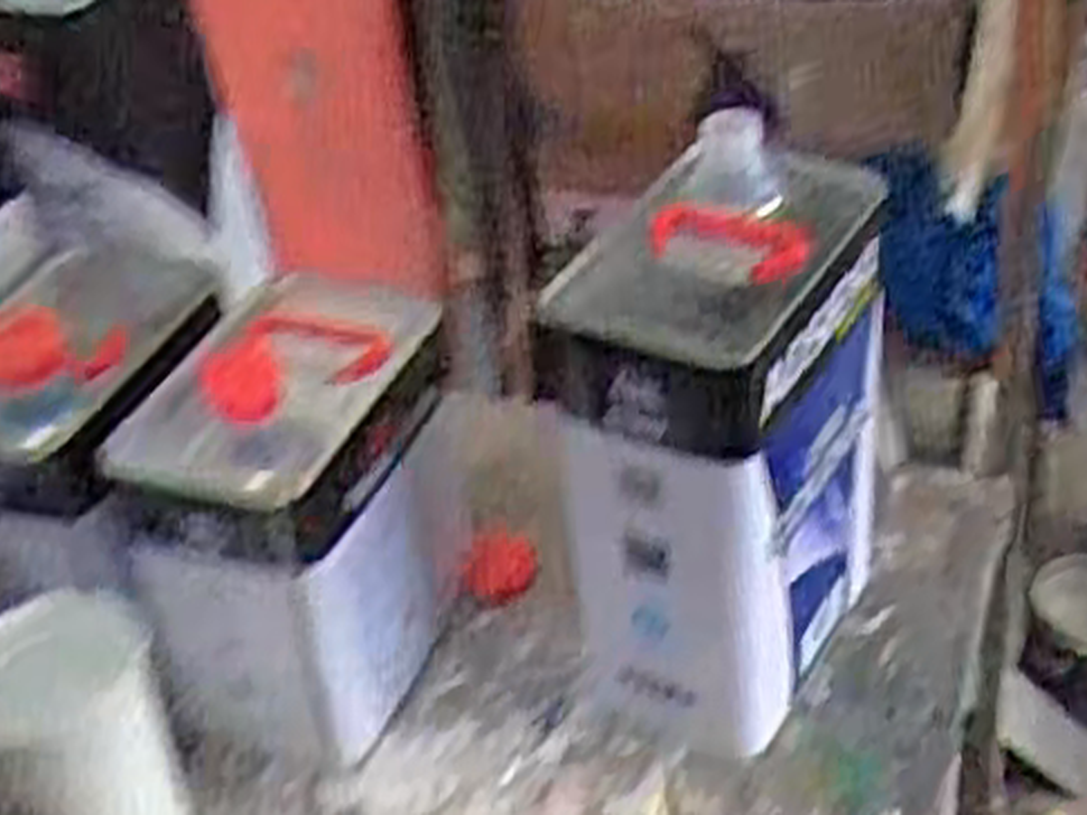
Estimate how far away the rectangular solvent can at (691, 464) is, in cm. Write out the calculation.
Opposite edges: (741, 86), (725, 758)
True span: about 34.5 cm
Span in the image = sqrt((741 - 725)^2 + (758 - 86)^2) = 672 px
Focal length: about 1540 px
Distance = focal length * true span / span in the image = 1540 * 34.5 / 672 = 79.1 cm
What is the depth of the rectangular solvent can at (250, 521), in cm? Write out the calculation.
Opposite edges: (287, 273), (287, 759)
True span: about 25.7 cm
Span in the image = 759 - 273 = 486 px
Distance = focal length * true span / span in the image = 1540 * 25.7 / 486 = 81.4 cm
